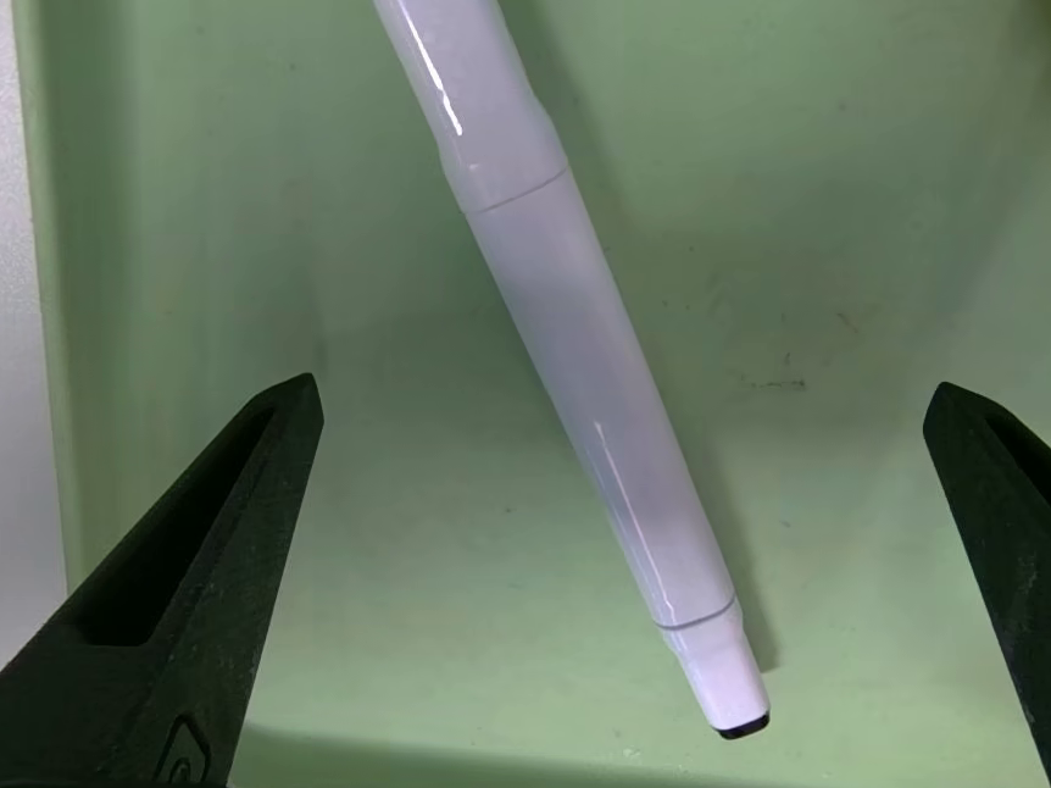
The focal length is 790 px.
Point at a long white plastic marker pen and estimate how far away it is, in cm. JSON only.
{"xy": [505, 162], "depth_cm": 9.9}
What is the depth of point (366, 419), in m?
0.131
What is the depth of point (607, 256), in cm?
12.0
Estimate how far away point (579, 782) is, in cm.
18.2
